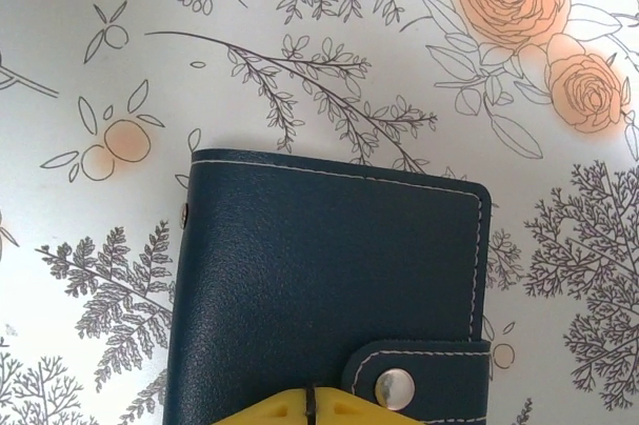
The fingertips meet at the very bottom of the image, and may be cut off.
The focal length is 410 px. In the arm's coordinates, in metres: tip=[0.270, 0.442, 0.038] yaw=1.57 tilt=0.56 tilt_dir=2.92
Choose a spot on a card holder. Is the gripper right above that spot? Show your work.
Card holder: at (324, 284)
Spot straight below the gripper: (299, 388)
Error right in the picture ~ 0.004 m
Error up in the picture ~ 0.028 m
Picture right, in the arm's axes = (cos(yaw), sin(yaw)) = (cos(1.57), sin(1.57)) = (0.001, 1.000)
Picture up, in the arm's axes = (-sin(yaw), cos(yaw)) = (-1.000, 0.001)
Move = error right * picture right + error up * picture up = 0.004 * (0.001, 1.000) + 0.028 * (-1.000, 0.001) = (-0.028, 0.004) m
Target = tip + move = (0.270, 0.442) + (-0.028, 0.004) = (0.242, 0.446) m
Length of the move = sqrt((-0.028)**2 + 0.004**2) = 0.028 m
Lined up (within 0.02 m)? 0.028 >= 0.02, so no
